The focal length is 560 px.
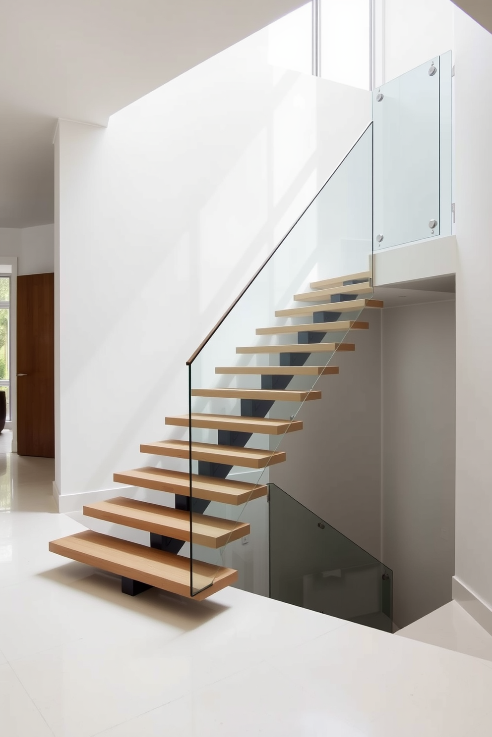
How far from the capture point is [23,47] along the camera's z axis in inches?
137

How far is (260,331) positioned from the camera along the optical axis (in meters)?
4.05

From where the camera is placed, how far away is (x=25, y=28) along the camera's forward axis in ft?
10.7

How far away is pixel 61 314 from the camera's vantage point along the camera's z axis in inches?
182

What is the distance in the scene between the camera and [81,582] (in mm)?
3234

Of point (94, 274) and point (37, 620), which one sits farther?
point (94, 274)

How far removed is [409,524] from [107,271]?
14.5ft

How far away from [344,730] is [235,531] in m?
1.35

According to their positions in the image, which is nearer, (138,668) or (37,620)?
(138,668)

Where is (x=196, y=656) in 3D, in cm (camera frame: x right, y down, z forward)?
(-22, 125, 242)

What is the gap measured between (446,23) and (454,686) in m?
6.80

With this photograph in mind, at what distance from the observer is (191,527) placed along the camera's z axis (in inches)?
113

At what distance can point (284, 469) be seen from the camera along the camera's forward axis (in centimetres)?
621

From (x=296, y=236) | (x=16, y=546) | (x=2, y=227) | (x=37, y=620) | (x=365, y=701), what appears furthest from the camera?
(x=2, y=227)

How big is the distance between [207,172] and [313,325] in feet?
6.65

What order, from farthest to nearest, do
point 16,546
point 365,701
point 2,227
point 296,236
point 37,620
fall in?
point 2,227 > point 296,236 > point 16,546 > point 37,620 > point 365,701

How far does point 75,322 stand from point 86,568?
2089 mm

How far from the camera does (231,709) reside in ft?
6.69

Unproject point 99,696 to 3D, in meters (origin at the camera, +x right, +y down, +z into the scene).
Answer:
(-0.56, 1.26, 2.13)

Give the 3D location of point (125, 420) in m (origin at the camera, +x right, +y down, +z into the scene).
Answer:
(-1.07, 0.46, 4.93)

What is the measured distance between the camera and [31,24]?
10.6 ft

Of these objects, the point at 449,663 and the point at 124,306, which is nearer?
the point at 449,663

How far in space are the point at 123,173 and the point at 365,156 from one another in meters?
2.13
